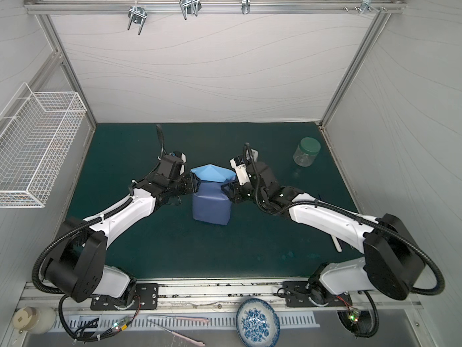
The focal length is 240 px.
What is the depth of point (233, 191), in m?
0.757
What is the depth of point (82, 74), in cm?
105.8
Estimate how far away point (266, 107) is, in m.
1.216
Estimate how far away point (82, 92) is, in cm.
110.9
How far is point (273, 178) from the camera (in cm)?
66.6
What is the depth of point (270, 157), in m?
1.094
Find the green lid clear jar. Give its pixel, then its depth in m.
(306, 154), 1.027 m
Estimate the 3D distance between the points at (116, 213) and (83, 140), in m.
0.822
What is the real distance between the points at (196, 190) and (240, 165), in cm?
16.7
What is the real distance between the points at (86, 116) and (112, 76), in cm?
28.7
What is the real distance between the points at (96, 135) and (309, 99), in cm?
106.5
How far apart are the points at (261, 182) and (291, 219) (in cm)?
11.5
